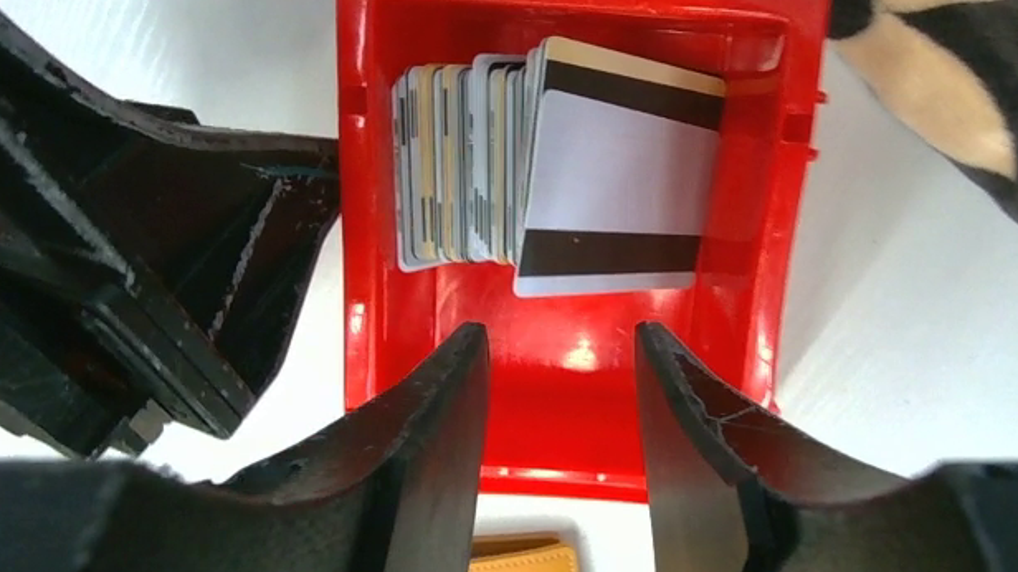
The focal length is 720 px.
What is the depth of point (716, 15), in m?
0.17
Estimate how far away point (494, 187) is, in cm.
19.1
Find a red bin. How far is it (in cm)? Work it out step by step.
Location: (427, 9)
Opposite edges: (344, 216), (791, 246)
Size in the image = sqrt((791 - 344)**2 + (246 - 216)**2) = 448 px
Physical size ~ 11.7 cm
Distance = focal length * physical size / size in the image = 720 * 11.7 / 448 = 18.8 cm
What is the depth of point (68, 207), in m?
0.11
